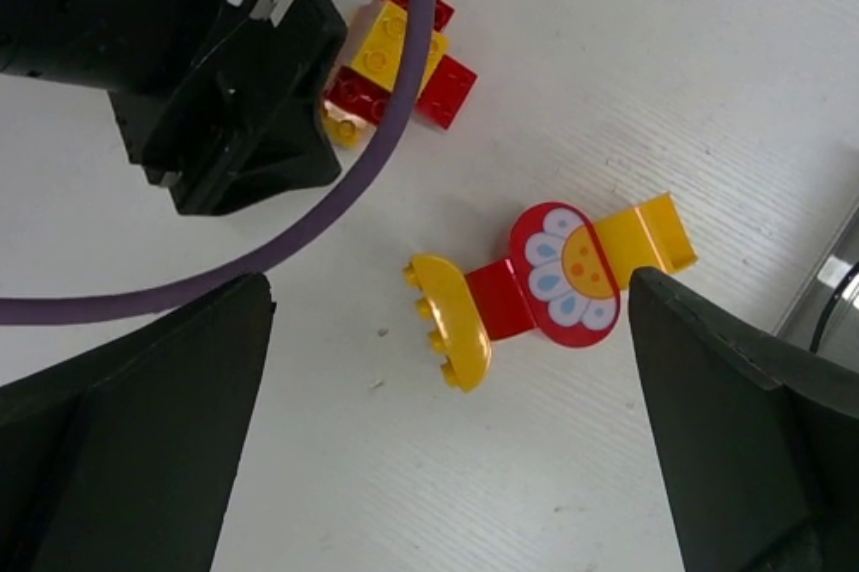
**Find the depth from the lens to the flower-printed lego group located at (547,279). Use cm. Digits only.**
28.5

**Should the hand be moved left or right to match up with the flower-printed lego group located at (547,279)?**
right

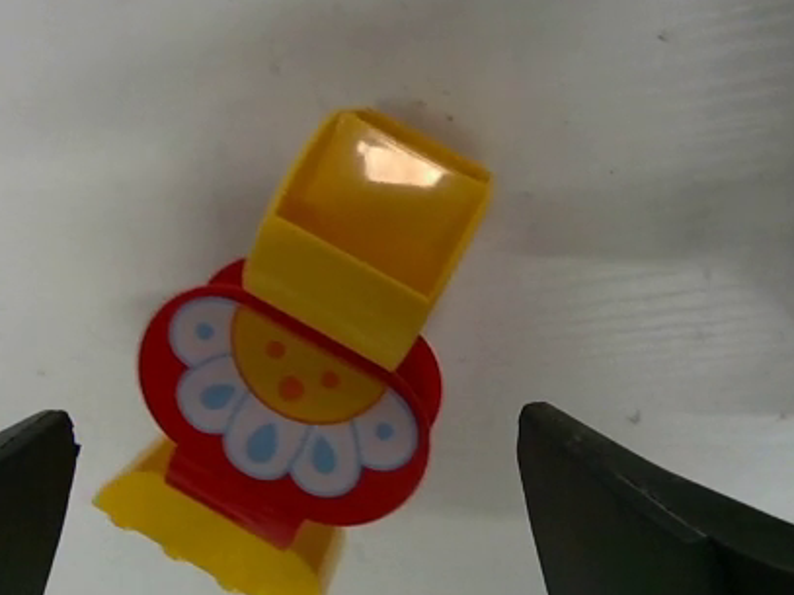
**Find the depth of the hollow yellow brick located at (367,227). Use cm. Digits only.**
13.1

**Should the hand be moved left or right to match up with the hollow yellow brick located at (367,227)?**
right

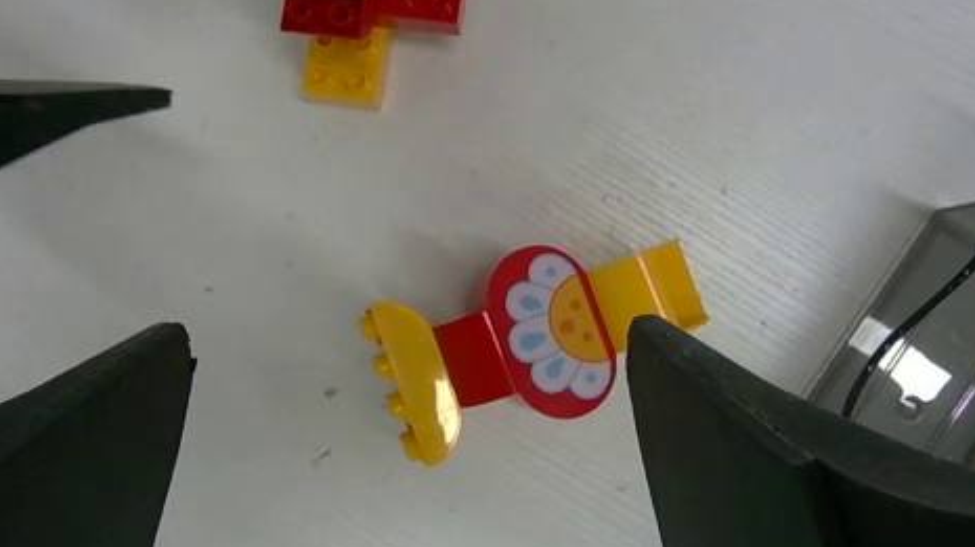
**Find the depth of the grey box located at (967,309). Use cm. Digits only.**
33.5

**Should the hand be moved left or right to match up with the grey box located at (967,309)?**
right

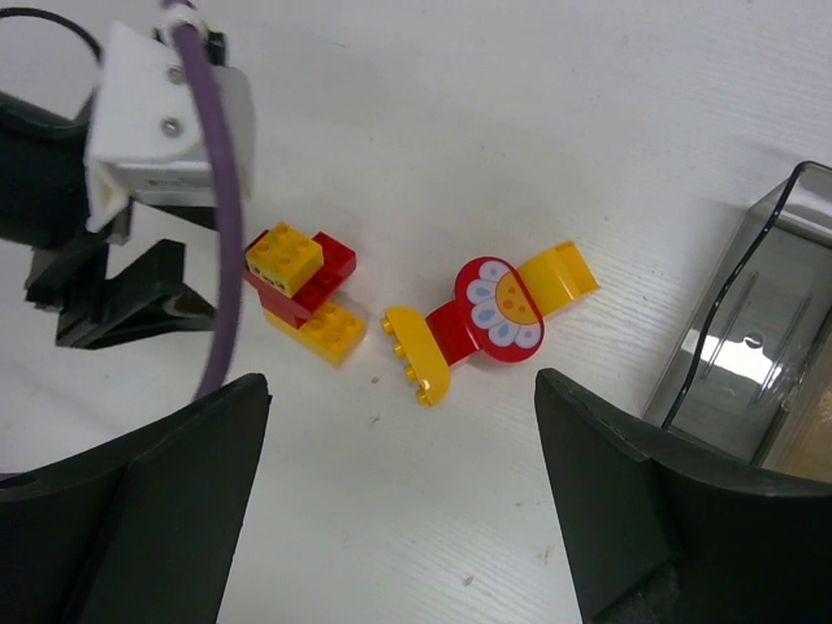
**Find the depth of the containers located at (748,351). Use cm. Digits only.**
30.9

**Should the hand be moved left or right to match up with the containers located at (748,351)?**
right

